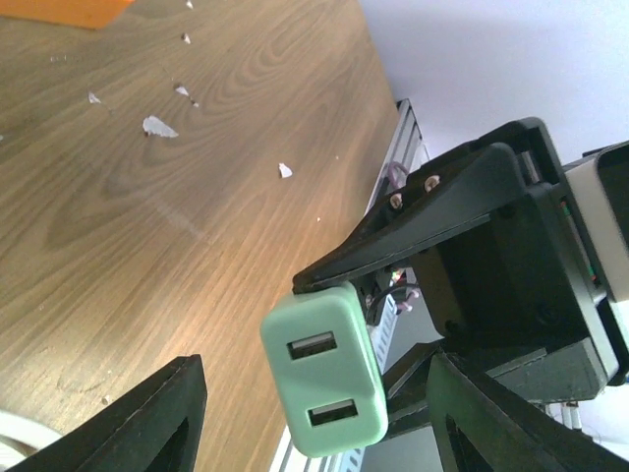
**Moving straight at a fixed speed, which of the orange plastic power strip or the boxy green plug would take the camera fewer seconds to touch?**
The boxy green plug

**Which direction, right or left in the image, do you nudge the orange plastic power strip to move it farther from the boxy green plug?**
Left

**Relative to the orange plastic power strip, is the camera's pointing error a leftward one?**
No

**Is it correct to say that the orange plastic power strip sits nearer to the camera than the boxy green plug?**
No

